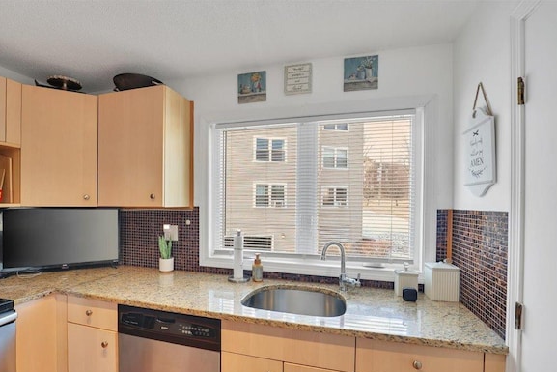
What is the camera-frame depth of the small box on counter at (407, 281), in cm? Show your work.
Edges: (406, 263), (396, 295)
Actual size parallel to the image plane ≈ 19.2 cm
Size in pixels = √((406 - 396)² + (295 - 263)²) = 34 px
Focal length ≈ 290 px
Distance = focal length × actual size / size in pixels = 290 × 19.2 / 34 = 163.8 cm
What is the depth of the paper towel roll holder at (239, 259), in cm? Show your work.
Edges: (237, 230), (243, 282)
Actual size parallel to the image plane ≈ 35.5 cm
Size in pixels = √((243 - 237)² + (282 - 230)²) = 52 px
Distance = focal length × actual size / size in pixels = 290 × 35.5 / 52 = 198.0 cm
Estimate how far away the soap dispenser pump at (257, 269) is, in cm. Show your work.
Edges: (257, 253), (257, 282)
Actual size parallel to the image plane ≈ 19.4 cm
Size in pixels = 282 - 253 = 29 px
Distance = focal length × actual size / size in pixels = 290 × 19.4 / 29 = 194.0 cm
